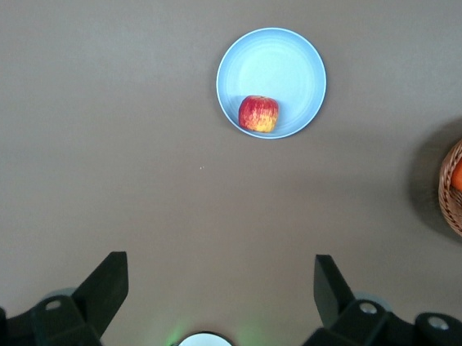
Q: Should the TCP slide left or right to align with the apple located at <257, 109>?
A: Right
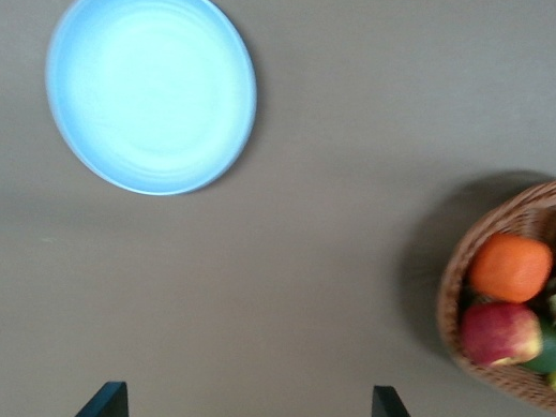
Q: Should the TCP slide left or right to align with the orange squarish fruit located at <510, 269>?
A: Right
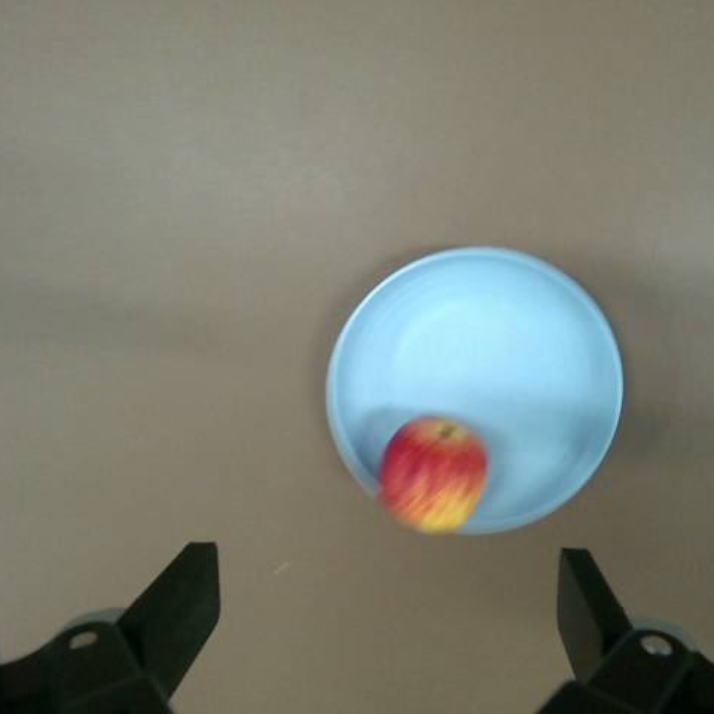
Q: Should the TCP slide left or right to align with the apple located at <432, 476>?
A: Right
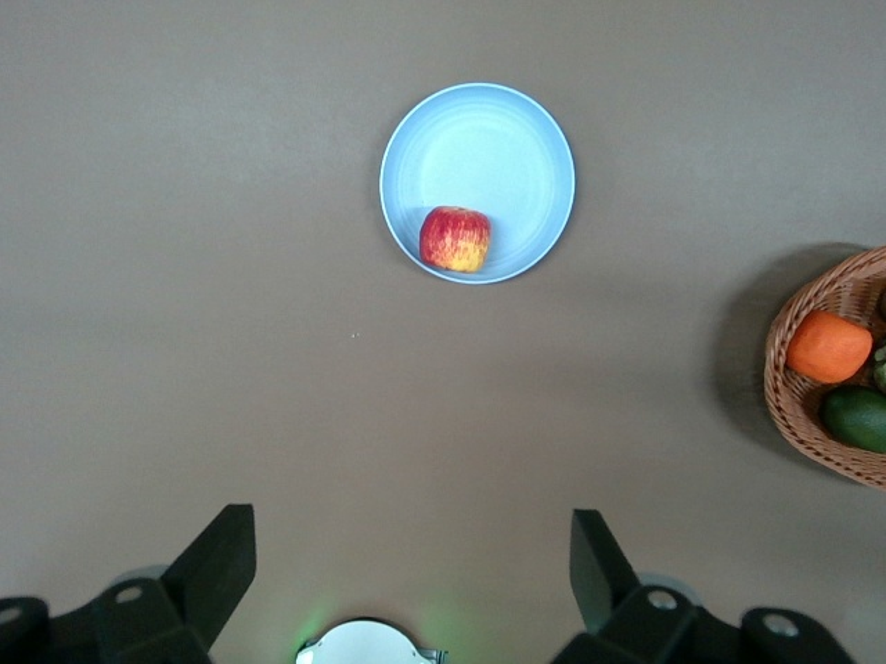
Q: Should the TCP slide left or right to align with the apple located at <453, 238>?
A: Right
